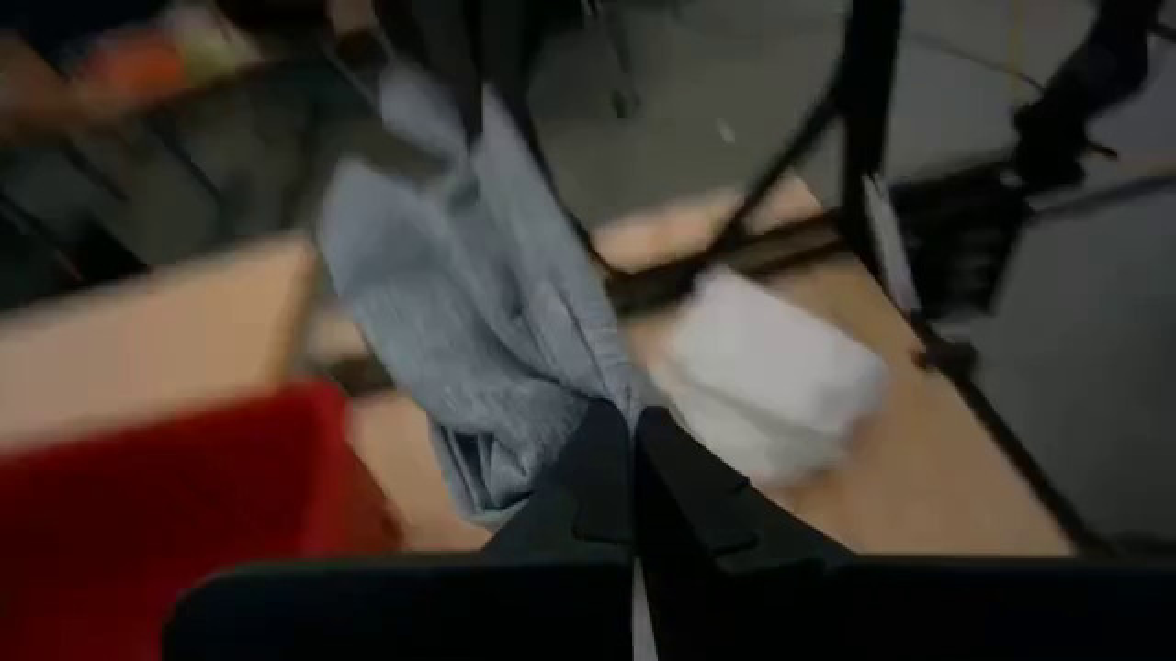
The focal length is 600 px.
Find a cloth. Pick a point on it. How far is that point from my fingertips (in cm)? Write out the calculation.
Where the fingertips would meet: at (648, 440), depth ≈ 11.0 cm
Cloth: at (768, 379), depth ≈ 56.2 cm
Ahead = object depth - fingertip depth = 56.2 - 11.0 = 45.2 cm
Right of the fingertips ≈ 15.6 cm
Down from the fingertips ≈ 2.1 cm
Total distance = sqrt(ahead^2 + right^2 + down^2) = sqrt(45.2^2 + 15.6^2 + 2.1^2) = 47.9 cm
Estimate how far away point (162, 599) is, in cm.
64.5
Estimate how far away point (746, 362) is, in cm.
58.0
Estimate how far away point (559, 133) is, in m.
2.804
